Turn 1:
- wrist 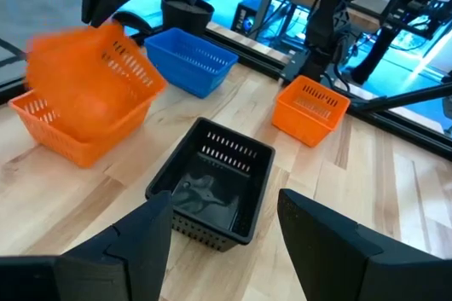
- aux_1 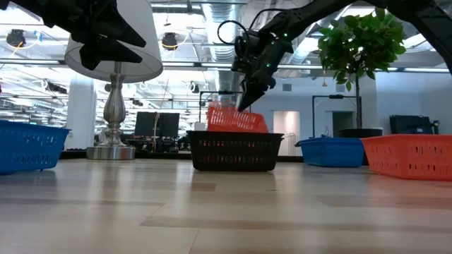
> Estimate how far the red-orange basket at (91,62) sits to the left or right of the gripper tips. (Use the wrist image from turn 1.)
Left 14.0 cm.
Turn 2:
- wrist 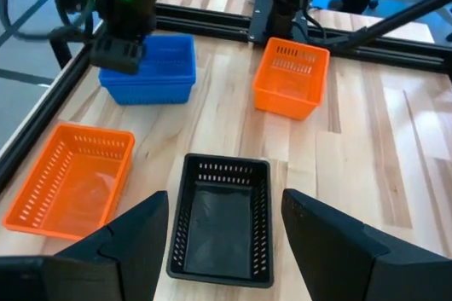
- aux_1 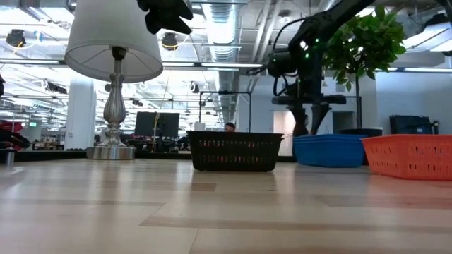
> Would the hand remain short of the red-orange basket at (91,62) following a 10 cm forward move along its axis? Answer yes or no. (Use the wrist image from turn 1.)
Yes.
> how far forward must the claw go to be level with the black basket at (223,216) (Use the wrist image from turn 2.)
Roughly 23.0 cm.
